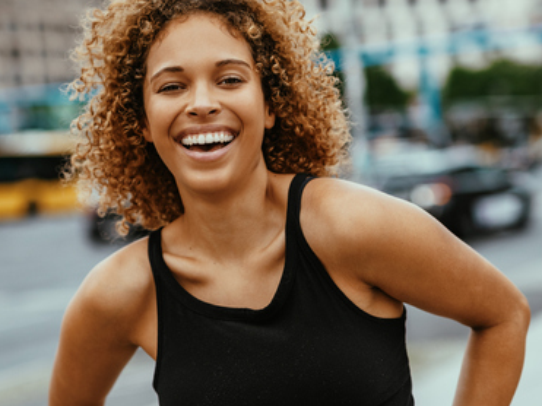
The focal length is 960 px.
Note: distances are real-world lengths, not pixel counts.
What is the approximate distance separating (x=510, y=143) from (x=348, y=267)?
226ft

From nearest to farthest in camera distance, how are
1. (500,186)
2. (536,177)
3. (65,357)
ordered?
1. (65,357)
2. (500,186)
3. (536,177)

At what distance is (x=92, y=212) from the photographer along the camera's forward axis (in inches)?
842

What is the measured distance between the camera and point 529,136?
76.6 metres

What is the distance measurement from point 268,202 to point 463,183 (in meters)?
15.9

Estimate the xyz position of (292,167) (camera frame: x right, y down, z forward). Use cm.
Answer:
(4, -7, 180)

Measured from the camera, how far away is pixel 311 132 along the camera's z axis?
1.78 metres

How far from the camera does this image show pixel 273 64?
1693 millimetres

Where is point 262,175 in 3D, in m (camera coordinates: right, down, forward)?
(-0.02, -0.05, 1.64)

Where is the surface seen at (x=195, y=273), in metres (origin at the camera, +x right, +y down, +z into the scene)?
(-0.13, 0.12, 1.58)

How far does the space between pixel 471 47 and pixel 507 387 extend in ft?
121

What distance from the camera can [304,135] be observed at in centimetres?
178

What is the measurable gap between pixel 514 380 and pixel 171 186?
0.73 m

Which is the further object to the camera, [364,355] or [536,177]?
[536,177]

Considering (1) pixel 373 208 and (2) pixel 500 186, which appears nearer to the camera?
(1) pixel 373 208

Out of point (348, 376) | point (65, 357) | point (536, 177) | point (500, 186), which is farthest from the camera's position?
point (536, 177)

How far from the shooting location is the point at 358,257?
58.5 inches

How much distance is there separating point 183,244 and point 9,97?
54416 mm

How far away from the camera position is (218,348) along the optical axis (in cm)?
152

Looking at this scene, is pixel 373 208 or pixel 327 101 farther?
pixel 327 101

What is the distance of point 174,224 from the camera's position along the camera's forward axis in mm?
1711

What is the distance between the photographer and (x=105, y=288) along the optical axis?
1.64m

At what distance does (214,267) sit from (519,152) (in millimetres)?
53317
